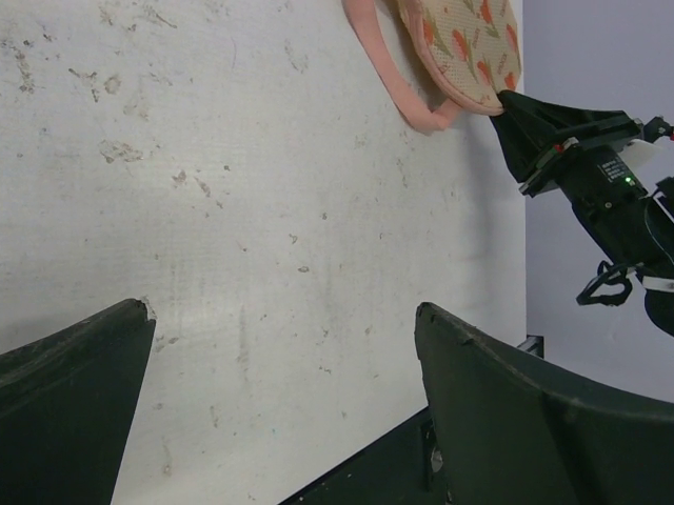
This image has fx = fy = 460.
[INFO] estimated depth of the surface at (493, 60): 47.8 cm
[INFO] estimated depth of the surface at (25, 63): 18.0 cm
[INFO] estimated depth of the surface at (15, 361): 8.5 cm
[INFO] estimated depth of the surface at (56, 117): 19.0 cm
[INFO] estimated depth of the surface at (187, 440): 24.5 cm
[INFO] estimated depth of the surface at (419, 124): 44.4 cm
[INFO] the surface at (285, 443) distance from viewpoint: 30.8 cm
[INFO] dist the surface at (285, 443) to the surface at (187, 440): 8.3 cm
